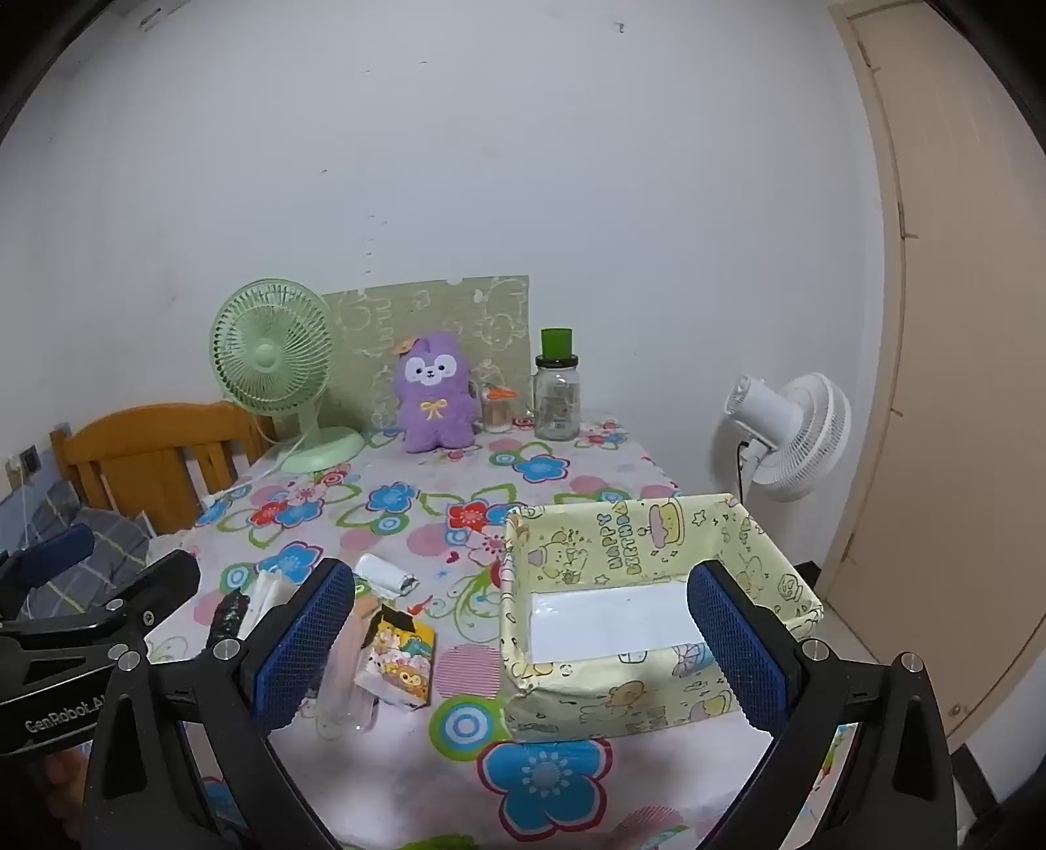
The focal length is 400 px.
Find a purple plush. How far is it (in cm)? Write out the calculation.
Location: (430, 382)
Edge pixels: (397, 396), (468, 387)
Size in pixels = sqrt((468 - 397)**2 + (396 - 387)**2) = 72 px
Actual size ~ 12.6 cm
Depth = focal length * actual size / size in pixels = 400 * 12.6 / 72 = 70.0 cm
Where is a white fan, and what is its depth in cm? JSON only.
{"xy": [797, 426], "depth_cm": 67.3}
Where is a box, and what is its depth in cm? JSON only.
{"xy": [648, 541], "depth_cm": 32.0}
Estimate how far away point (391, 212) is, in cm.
63.4
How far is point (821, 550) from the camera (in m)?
1.109
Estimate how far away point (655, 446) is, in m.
0.876
